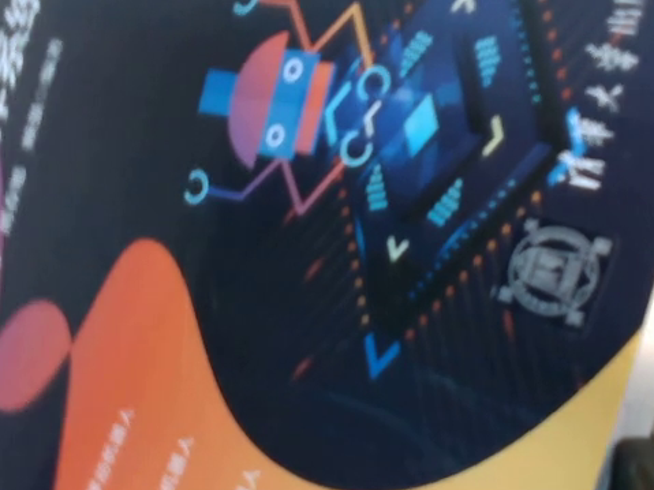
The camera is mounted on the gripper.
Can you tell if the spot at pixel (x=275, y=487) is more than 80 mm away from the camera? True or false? true
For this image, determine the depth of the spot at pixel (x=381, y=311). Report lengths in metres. About 0.131 m from the camera.
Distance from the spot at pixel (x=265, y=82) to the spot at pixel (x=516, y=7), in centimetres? Estimated: 4.5 cm.
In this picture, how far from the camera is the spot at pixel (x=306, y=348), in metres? The spot at pixel (x=306, y=348) sits about 0.138 m away.
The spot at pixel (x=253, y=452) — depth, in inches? Somewhere near 5.5 in.
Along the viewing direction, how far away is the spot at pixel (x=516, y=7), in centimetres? I'd say 12.6 cm.
